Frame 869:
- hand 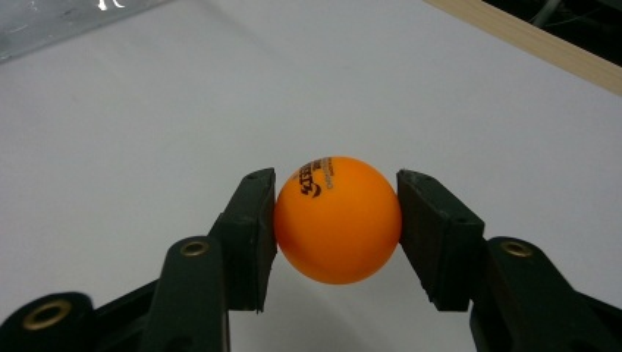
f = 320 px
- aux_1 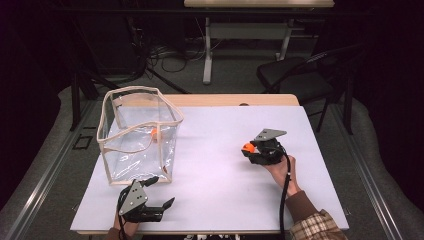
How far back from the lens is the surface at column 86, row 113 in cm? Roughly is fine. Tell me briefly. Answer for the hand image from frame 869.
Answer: Approximately 20 centimetres.
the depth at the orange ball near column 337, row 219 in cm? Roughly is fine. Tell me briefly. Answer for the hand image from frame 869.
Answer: Around 8 centimetres.
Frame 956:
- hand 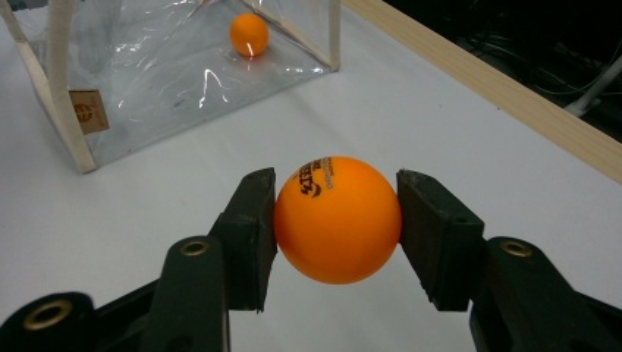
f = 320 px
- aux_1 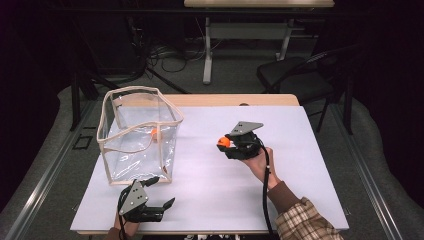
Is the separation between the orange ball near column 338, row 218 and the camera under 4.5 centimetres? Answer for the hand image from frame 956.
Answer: nope
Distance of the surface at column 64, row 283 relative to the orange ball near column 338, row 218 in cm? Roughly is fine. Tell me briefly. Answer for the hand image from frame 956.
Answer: ~19 centimetres
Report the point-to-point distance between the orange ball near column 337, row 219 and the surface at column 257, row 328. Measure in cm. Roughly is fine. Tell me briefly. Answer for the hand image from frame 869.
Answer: It comes to 9 centimetres.
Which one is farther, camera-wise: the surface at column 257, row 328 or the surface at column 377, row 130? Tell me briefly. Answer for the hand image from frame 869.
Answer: The surface at column 377, row 130 is further away.
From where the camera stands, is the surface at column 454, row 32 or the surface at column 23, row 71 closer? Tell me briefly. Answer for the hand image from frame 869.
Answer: That would be the surface at column 23, row 71.
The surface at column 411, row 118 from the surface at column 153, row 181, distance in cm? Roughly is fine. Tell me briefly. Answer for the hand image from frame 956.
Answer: My estimate is 23 centimetres.
